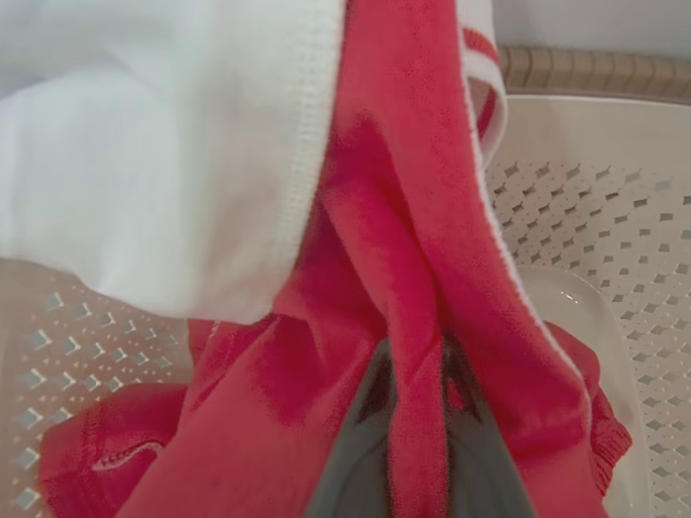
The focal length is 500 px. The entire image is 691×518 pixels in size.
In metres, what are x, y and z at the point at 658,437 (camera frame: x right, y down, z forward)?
(0.140, 0.081, 0.198)

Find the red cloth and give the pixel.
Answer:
[399,216]

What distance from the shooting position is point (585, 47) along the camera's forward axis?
0.451 ft

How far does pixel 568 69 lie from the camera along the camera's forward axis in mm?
143

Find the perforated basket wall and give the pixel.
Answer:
(681, 81)

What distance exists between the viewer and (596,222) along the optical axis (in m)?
0.19

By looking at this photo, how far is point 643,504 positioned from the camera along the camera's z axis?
204mm

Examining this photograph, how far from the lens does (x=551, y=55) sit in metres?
0.14

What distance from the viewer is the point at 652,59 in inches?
5.50

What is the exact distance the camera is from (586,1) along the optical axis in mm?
119

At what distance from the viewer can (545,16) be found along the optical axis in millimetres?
125
